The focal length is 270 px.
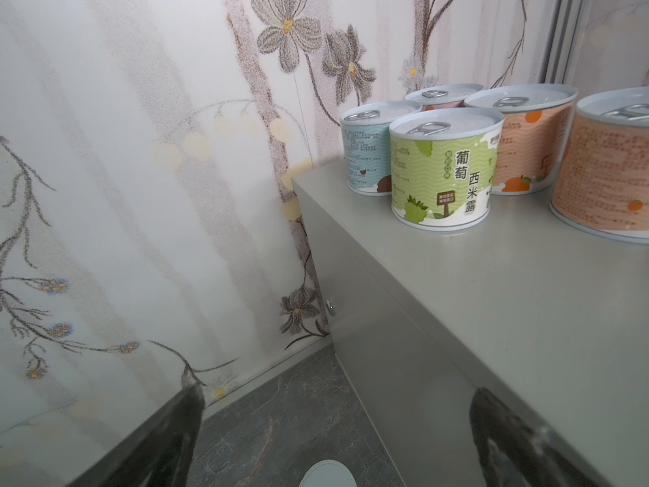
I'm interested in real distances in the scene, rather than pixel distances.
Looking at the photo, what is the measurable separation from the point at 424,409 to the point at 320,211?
176 mm

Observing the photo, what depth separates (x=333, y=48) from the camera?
1.295ft

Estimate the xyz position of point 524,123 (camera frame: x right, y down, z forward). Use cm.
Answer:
(14.0, -7.9, 18.4)

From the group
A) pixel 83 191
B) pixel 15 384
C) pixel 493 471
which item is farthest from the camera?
pixel 15 384

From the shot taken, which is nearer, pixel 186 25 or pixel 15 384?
pixel 186 25

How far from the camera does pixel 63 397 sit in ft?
1.34

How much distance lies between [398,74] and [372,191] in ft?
1.04

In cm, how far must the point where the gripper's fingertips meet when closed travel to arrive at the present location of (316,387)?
44.1

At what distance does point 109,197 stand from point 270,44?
0.27 meters

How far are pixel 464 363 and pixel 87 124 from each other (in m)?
0.41

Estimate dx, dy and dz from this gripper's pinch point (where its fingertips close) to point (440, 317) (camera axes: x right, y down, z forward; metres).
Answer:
(0.056, -0.015, 0.040)

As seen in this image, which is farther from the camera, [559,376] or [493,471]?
[559,376]

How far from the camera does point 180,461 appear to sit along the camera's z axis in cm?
8.5

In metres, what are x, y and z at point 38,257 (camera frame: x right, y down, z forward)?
(-0.338, 0.015, 0.334)

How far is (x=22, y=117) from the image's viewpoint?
11.18 inches

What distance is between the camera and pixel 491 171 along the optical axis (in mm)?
176

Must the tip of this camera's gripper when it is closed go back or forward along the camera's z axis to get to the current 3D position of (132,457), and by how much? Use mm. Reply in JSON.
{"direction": "back", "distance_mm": 28}

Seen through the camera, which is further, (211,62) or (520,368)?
(211,62)

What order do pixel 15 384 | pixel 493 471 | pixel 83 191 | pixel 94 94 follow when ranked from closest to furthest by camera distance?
pixel 493 471
pixel 94 94
pixel 83 191
pixel 15 384

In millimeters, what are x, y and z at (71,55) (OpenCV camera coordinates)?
(-257, -179, 283)

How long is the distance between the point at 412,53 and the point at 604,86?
44.1cm

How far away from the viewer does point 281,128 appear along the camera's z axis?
0.41 meters

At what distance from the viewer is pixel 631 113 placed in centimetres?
13.9

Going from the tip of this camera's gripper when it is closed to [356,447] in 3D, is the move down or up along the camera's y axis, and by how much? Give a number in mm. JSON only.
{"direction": "down", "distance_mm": 234}

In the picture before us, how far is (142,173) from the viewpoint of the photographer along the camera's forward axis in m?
0.35

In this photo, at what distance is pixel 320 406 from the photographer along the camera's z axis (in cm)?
46.4

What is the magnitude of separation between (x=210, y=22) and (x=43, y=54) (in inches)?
6.51
